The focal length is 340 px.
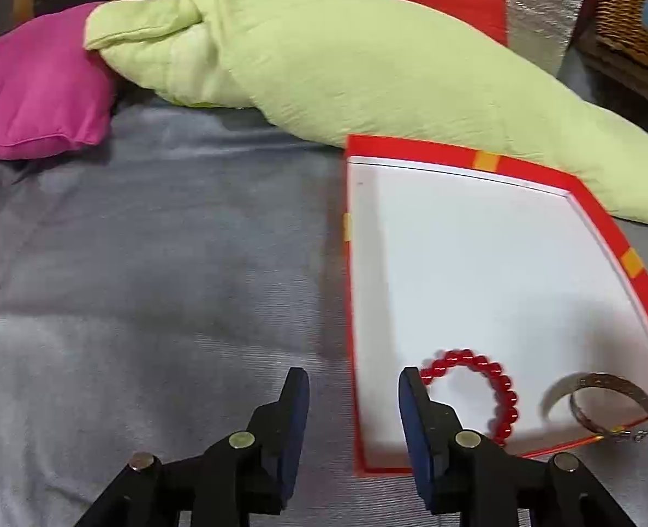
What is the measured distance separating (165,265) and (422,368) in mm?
178

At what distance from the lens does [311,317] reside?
0.192 metres

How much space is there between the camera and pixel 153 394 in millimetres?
151

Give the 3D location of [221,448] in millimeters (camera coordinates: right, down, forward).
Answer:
(-27, 46, 72)

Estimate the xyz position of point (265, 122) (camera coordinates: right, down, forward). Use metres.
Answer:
(-0.064, -0.150, 0.332)

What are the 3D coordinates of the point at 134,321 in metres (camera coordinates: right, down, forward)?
(-0.118, 0.033, 0.181)

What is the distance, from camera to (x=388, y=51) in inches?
9.74

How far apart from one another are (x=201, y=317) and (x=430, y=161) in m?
0.240

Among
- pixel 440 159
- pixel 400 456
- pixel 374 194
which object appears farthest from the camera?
pixel 440 159

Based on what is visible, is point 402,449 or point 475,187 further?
point 475,187

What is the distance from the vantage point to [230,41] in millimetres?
238

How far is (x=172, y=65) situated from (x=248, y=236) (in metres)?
0.204

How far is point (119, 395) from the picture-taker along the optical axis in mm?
148

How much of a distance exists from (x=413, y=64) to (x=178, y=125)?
0.837 ft

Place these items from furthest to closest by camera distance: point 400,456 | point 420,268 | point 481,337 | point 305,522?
point 420,268 → point 481,337 → point 400,456 → point 305,522

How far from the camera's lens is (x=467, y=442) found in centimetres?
7.0

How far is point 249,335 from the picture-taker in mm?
181

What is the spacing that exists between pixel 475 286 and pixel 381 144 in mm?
156

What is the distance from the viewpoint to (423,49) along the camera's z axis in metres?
0.247

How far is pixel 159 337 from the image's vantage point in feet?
0.574

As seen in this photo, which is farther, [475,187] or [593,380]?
[475,187]

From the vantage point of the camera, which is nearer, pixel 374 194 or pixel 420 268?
pixel 420 268

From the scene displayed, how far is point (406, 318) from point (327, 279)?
5.5 cm
